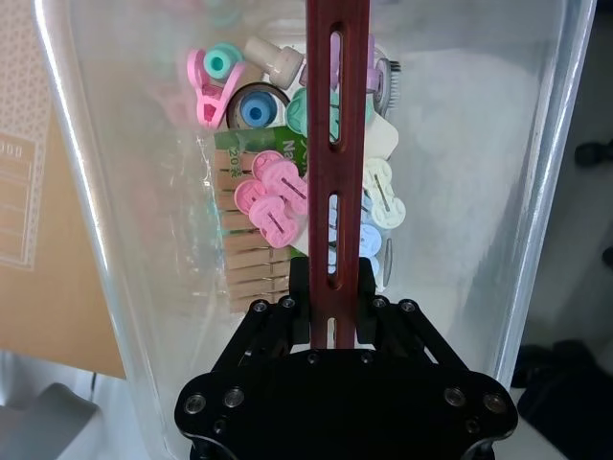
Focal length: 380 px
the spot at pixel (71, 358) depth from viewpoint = 520 mm.
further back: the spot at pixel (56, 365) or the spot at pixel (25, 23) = The spot at pixel (56, 365).
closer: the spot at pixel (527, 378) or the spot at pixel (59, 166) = The spot at pixel (59, 166).
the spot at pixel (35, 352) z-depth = 516 mm.
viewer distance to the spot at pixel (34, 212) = 462 mm.
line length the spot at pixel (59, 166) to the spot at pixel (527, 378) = 1244 mm.
